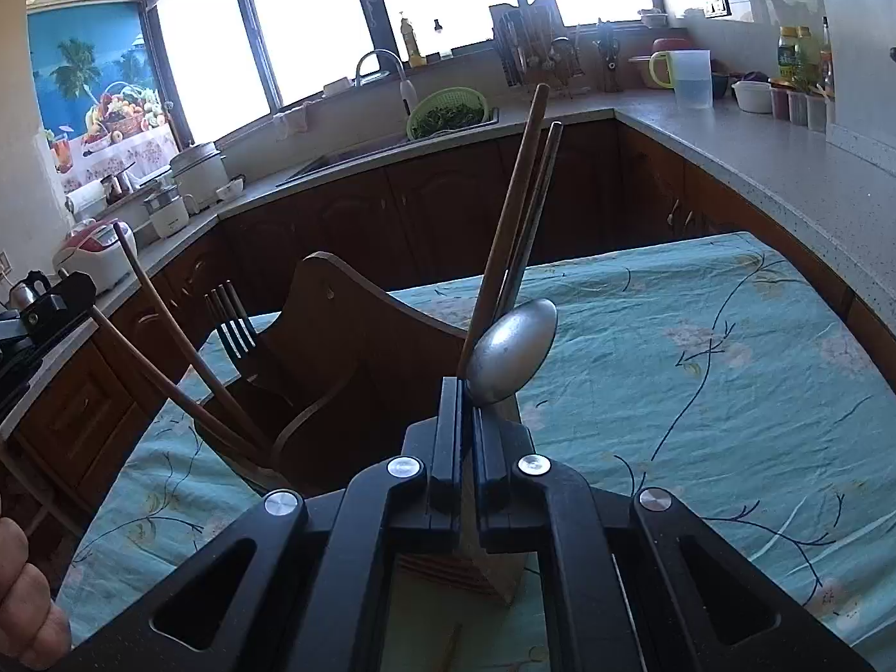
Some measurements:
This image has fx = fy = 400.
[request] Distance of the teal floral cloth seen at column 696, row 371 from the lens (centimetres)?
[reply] The range from the camera to the teal floral cloth seen at column 696, row 371 is 25.0cm.
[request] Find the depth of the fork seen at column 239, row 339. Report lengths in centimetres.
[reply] From the viewpoint of this photo, the fork seen at column 239, row 339 is 18.6cm away.
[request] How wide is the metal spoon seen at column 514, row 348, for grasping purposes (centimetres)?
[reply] The metal spoon seen at column 514, row 348 is approximately 1.8cm in width.
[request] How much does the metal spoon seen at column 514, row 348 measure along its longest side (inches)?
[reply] Measured along its longest side, the metal spoon seen at column 514, row 348 is about 1.4in.
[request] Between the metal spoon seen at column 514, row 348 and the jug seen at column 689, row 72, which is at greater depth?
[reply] In terms of distance to the camera, between the metal spoon seen at column 514, row 348 and the jug seen at column 689, row 72 the larger belongs to the jug.
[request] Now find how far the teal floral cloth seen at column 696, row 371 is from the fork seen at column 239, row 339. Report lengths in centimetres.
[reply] Going straight from the fork seen at column 239, row 339 to the teal floral cloth seen at column 696, row 371 covers 30.1cm.
